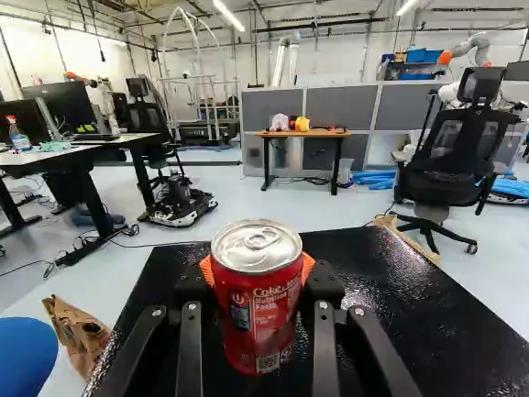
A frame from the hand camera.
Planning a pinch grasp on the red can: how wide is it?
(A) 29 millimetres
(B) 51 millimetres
(B)
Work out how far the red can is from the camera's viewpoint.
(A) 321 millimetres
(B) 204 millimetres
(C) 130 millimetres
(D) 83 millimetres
(C)
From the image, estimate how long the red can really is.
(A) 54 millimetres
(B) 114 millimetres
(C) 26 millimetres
(B)
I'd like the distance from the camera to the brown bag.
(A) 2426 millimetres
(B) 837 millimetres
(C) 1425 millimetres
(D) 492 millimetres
(B)
